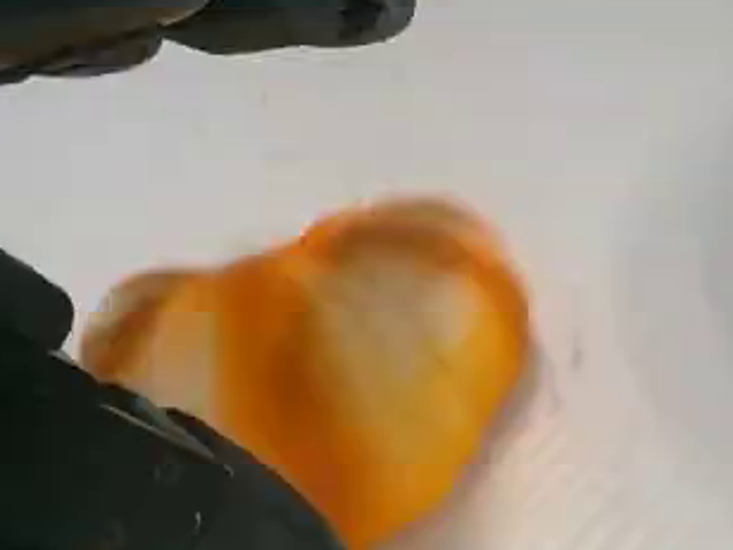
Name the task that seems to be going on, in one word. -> Picking
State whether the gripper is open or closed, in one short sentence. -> The gripper looks open.
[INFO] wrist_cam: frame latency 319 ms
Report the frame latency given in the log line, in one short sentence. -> The frame latency is 319 ms.
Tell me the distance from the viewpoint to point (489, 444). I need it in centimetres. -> around 23.1 cm
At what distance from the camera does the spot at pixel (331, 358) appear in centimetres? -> around 19.3 cm
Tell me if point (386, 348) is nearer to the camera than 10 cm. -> nope
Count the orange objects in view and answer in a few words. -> One orange object.
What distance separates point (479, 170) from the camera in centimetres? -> around 33.2 cm
